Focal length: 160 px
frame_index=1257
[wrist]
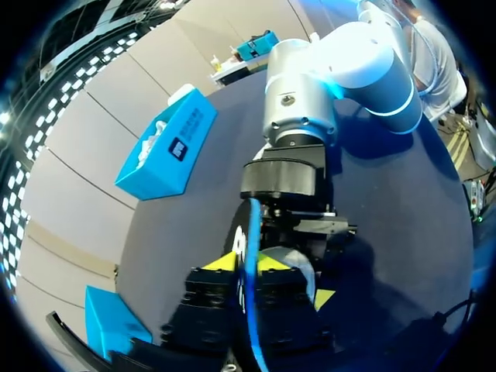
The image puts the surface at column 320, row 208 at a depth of 146 mm.
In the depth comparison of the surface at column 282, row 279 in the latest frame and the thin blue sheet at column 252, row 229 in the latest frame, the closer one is the surface at column 282, row 279 in the latest frame.
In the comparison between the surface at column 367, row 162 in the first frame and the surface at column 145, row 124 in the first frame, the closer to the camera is the surface at column 367, row 162 in the first frame.
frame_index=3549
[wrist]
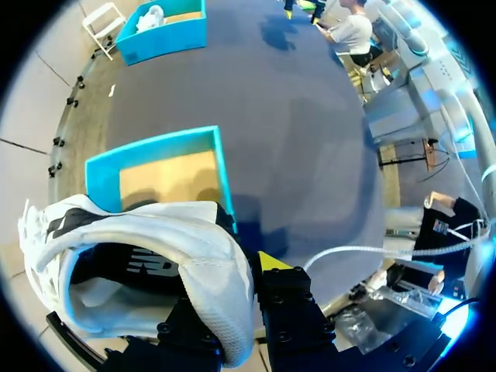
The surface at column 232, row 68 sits 421 mm from the camera.
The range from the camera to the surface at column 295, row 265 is 439 mm.
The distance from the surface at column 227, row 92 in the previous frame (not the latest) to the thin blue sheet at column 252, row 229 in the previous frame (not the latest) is 759 mm.
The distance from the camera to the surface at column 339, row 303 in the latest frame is 1383 mm.
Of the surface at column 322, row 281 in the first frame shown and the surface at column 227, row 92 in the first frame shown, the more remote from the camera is the surface at column 227, row 92 in the first frame shown.
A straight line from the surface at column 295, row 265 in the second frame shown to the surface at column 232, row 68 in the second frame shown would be 645 mm long.
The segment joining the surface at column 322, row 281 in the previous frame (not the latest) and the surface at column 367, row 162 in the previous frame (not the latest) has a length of 199 mm.
